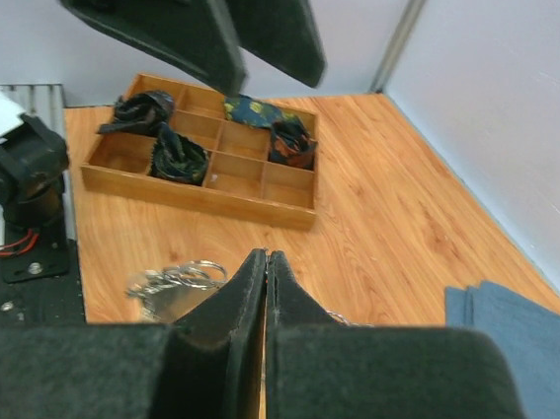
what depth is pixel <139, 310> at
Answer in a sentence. Along the camera's viewing axis, pixel <139, 310> is 18.6 inches out.
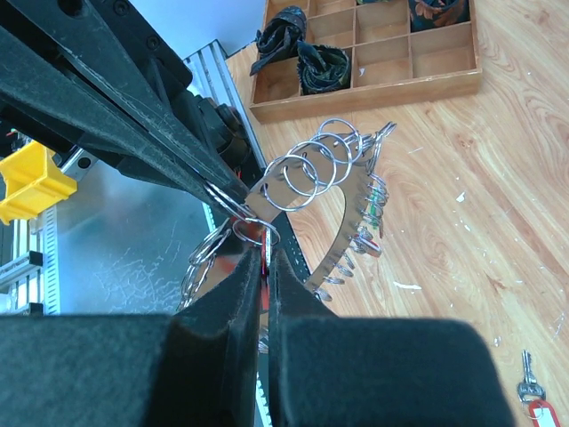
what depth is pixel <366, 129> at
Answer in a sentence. Along the camera's viewing axis, pixel <366, 129> is 21.3 inches out.
